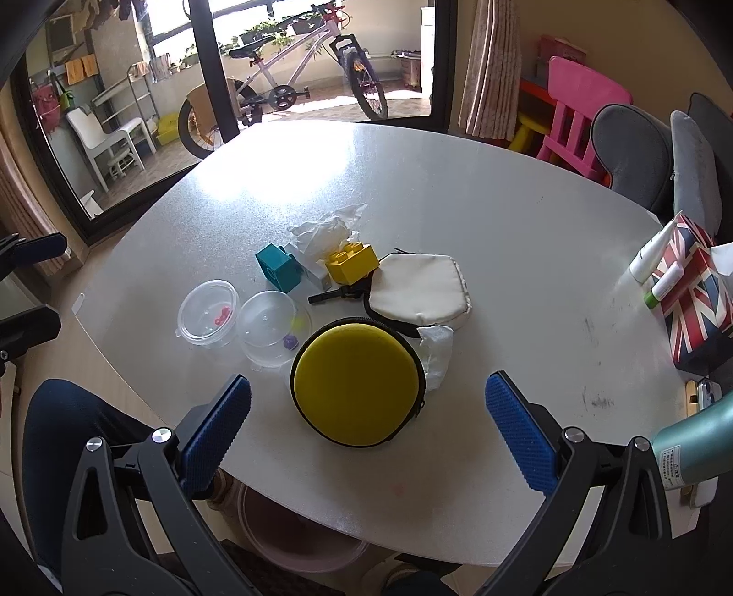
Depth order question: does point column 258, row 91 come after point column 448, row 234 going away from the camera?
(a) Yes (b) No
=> a
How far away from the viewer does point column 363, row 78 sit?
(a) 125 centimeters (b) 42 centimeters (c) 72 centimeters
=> a
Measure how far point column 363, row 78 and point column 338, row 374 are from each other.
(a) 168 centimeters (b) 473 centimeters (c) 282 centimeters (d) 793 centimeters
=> a
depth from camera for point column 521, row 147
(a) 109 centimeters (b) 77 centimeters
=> a
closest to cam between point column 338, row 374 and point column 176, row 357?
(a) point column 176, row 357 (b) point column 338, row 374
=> b
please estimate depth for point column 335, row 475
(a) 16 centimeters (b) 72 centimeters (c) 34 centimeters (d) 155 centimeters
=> a
